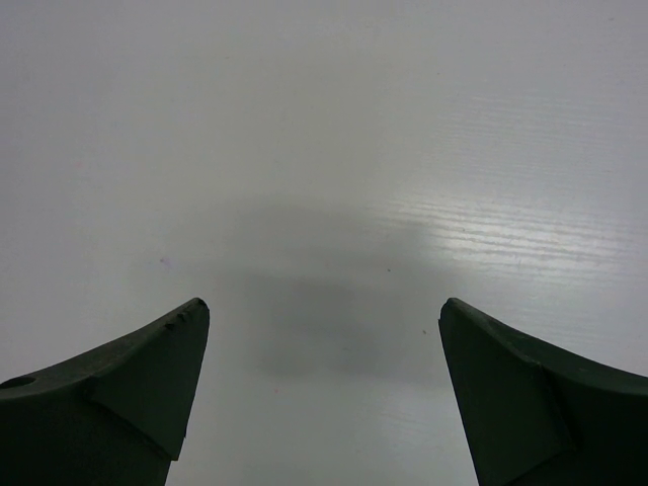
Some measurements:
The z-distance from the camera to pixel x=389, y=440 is 0.274 m.
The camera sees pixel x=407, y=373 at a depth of 0.271 m.
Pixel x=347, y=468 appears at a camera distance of 0.280 m.
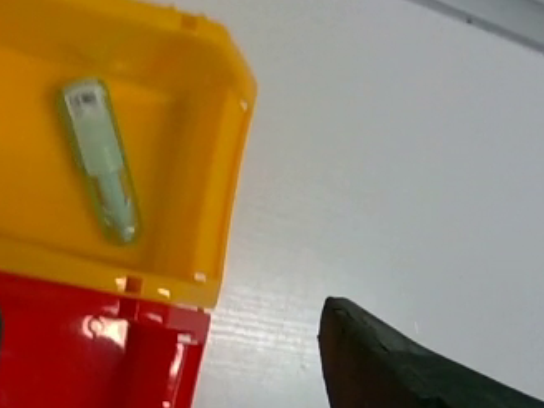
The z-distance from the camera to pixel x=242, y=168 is 0.365 m.
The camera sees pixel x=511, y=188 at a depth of 0.450 m.
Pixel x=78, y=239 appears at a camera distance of 0.315 m.
